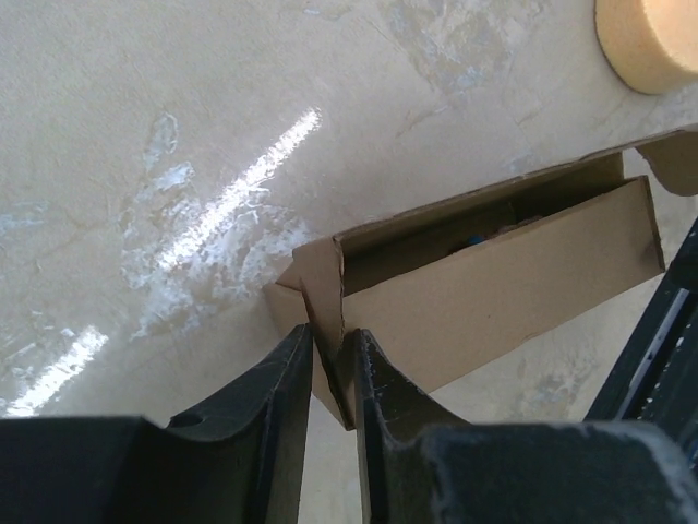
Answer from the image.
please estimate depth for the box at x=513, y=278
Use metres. 0.175m.
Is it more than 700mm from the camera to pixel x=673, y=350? No.
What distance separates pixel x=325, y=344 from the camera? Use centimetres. 15.3cm.
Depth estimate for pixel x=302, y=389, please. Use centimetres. 11.0cm.
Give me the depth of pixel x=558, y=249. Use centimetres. 18.4cm.
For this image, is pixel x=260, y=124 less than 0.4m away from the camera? Yes.
